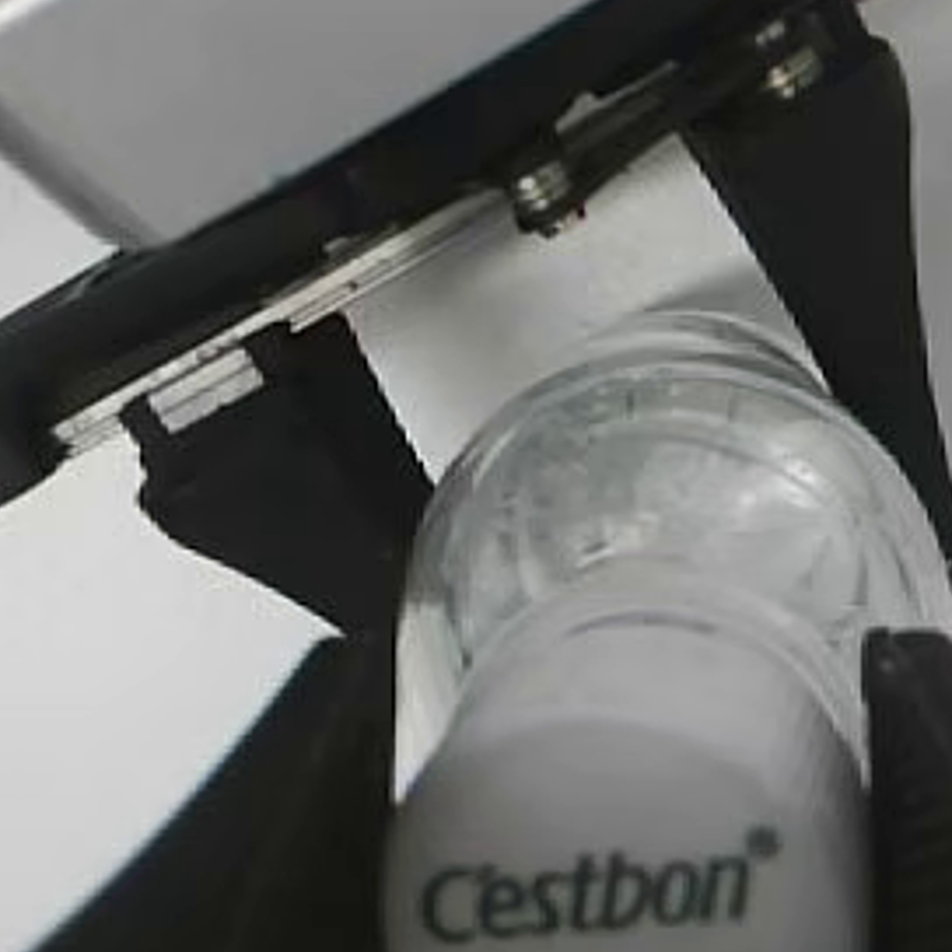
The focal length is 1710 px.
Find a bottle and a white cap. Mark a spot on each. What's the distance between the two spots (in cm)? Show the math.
Bottle: at (568, 673), depth ≈ 10.7 cm
White cap: at (631, 845), depth ≈ 10.2 cm
Offset in the image plane ≈ 1.0 cm
Depth offset = 10.7 - 10.2 = 0.5 cm
Distance = sqrt(offset in the image plane^2 + depth offset^2) = sqrt(1.0^2 + 0.5^2) = 1.1 cm
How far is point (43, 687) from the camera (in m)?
0.29
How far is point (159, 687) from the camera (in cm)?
29.3
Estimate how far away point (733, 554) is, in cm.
15.3
